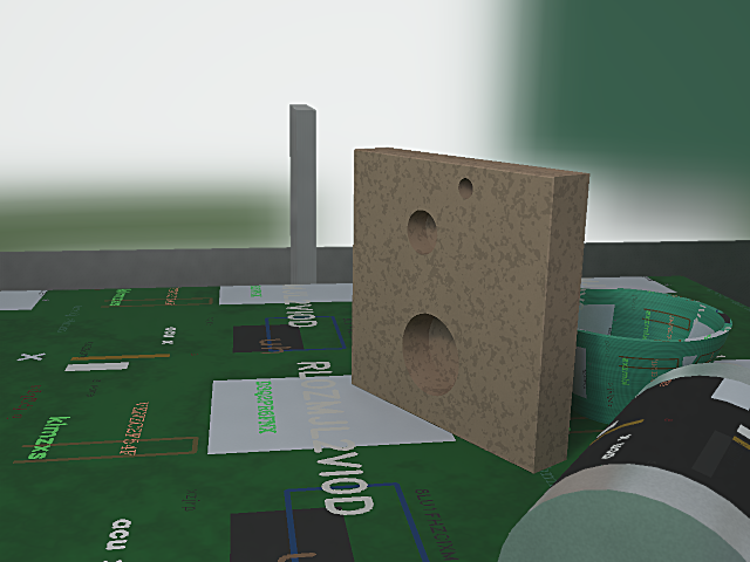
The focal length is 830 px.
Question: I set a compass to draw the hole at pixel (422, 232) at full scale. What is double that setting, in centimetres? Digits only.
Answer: 1.9

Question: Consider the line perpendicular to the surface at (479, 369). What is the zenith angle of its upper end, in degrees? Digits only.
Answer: 90

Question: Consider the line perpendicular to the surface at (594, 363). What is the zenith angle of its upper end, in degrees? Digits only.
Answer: 69

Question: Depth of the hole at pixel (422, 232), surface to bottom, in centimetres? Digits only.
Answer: 1.1

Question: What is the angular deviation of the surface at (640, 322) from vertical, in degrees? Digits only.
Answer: 21

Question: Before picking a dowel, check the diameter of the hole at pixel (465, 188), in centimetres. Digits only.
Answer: 0.8

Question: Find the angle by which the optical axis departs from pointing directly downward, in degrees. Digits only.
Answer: 76

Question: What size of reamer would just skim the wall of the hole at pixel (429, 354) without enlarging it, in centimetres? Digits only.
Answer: 3.7

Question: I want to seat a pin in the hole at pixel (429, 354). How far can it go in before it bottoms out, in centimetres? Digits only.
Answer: 1.6

